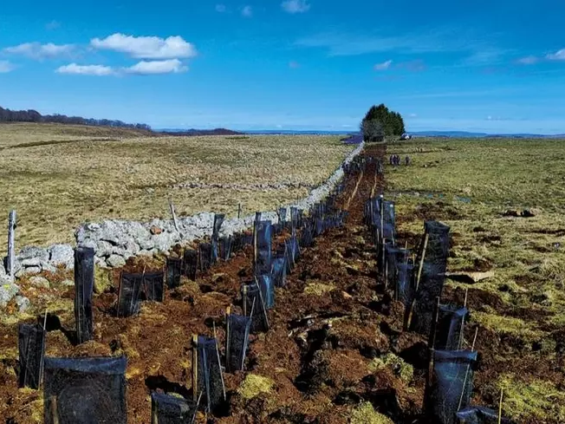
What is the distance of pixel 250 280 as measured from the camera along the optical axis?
9905 millimetres

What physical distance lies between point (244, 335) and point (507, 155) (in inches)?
2146

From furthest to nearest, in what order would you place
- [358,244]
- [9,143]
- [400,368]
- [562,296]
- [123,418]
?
1. [9,143]
2. [358,244]
3. [562,296]
4. [400,368]
5. [123,418]

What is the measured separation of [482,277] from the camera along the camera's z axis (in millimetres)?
10293

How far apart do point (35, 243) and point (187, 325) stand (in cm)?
935

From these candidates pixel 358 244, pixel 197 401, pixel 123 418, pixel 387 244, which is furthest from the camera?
pixel 358 244

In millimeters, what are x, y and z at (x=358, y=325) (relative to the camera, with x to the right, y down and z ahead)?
(1099, 1647, 7398)

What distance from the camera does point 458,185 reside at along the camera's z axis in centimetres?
3044

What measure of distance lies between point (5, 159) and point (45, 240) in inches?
1276

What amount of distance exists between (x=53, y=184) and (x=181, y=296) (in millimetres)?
23565

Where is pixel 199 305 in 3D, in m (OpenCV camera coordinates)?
(-1.35, 1.52, 8.26)

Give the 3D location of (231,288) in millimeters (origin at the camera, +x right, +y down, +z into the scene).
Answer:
(-942, 1415, 9423)

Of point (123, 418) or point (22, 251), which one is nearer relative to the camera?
point (123, 418)

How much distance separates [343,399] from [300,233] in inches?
366

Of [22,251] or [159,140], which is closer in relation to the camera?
[22,251]

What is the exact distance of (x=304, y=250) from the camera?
1291 cm

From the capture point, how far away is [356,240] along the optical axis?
14262mm

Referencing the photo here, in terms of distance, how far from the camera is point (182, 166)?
137ft

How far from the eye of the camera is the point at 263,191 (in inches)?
1091

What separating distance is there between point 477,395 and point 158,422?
3606 mm

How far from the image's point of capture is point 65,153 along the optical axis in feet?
166

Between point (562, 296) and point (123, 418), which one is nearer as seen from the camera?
point (123, 418)

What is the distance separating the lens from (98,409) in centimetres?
389
